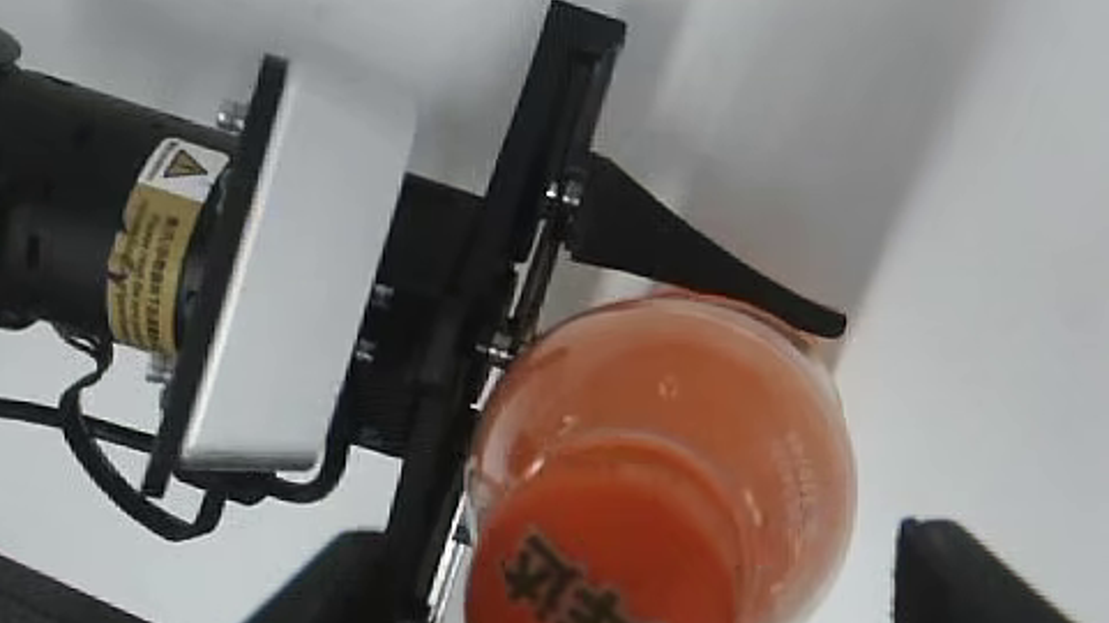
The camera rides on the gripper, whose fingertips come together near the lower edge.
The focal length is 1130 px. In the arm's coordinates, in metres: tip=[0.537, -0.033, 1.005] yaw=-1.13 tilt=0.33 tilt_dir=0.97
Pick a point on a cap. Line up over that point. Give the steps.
Cap: at (609, 598)
Where the gripper would land: (647, 612)
Gap right in the image ≈ -0.003 m
Gap up in the image ≈ 0.003 m
Image right, in the arm's axes = (cos(yaw), sin(yaw)) = (cos(-1.13), sin(-1.13)) = (0.427, -0.904)
Image up, in the arm's axes = (-sin(yaw), cos(yaw)) = (0.904, 0.427)
Move = gap right * image right + gap up * image up = -0.003 * (0.427, -0.904) + 0.003 * (0.904, 0.427) = (0.001, 0.004) m
New position = tip + move = (0.537, -0.033) + (0.001, 0.004) = (0.538, -0.029) m
Distance to move = sqrt(0.001^2 + 0.004^2) = 0.004 m
Already lined up (within 0.02 m)? 0.004 < 0.02, so yes
